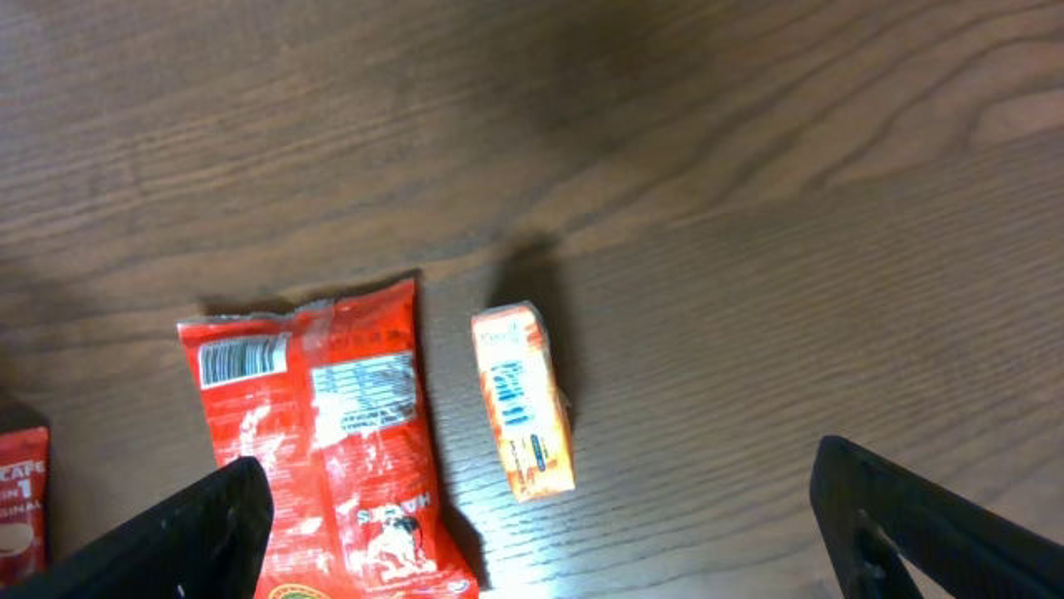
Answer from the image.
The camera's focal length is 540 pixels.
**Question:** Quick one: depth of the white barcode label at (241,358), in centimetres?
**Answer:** Approximately 23.5 centimetres.

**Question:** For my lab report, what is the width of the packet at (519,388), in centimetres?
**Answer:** Approximately 2.8 centimetres.

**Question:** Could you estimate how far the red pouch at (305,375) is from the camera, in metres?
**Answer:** Approximately 0.232 metres.

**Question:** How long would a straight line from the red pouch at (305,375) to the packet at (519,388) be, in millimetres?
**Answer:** Approximately 96 millimetres.

